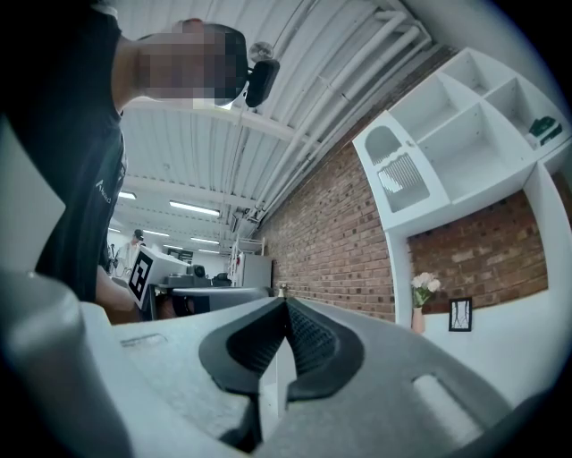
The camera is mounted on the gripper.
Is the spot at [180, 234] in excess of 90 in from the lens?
yep
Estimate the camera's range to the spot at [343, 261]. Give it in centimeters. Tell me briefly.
From where the picture was taken, the spot at [343, 261] is about 117.1 cm away.
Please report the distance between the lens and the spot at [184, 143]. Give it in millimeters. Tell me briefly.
Seen from the camera, the spot at [184, 143] lies at a depth of 1750 mm.
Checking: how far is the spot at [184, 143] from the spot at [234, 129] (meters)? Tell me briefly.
distance from the spot at [184, 143] to the spot at [234, 129] is roughly 0.976 m
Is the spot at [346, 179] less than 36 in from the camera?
nope
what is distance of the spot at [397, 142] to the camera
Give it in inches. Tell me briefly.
From the viewpoint of this photo, the spot at [397, 142] is 20.6 in away.
